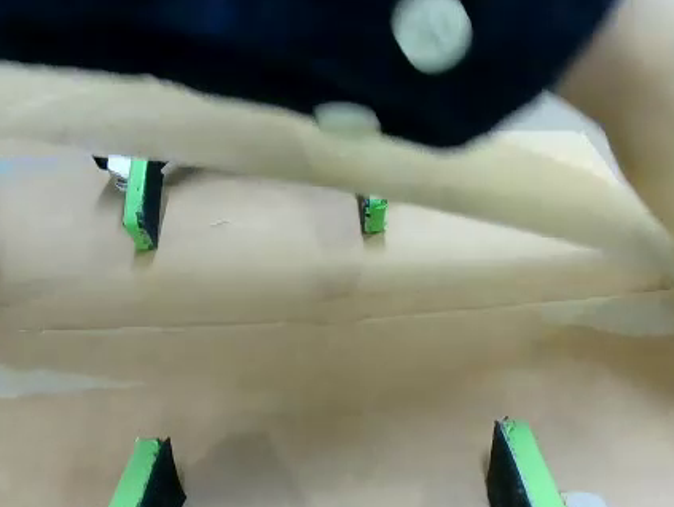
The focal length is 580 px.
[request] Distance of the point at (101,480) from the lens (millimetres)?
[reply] Roughly 151 mm.
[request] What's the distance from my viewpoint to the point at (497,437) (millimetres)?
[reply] Roughly 141 mm.
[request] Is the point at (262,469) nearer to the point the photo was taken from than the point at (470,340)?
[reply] Yep.
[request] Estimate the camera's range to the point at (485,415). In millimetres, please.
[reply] Roughly 167 mm.
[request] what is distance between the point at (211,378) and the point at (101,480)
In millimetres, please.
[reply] Roughly 48 mm.
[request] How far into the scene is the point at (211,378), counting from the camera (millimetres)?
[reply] Roughly 180 mm.
